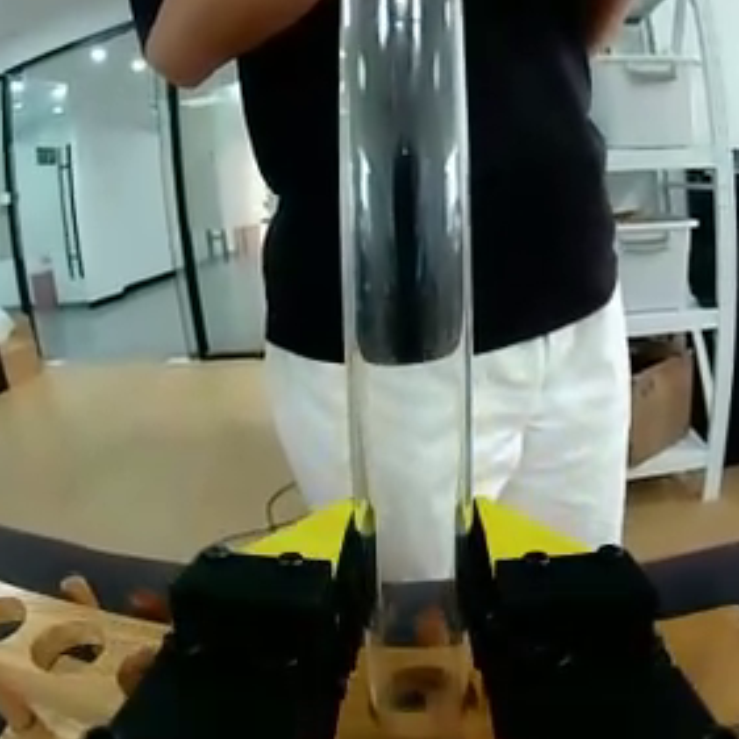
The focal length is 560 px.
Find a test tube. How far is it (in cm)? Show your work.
Position in the image: (403, 156)
Opposite edges: (346, 338), (470, 335)
Size in pixels = √((470 − 346)² + (338 − 335)²) = 124 px
Physical size ≈ 2.1 cm
Distance from the camera = focal length × physical size / size in pixels = 560 × 2.1 / 124 = 9.5 cm
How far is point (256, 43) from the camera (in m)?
0.364
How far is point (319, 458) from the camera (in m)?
0.476
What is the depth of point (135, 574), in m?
0.244
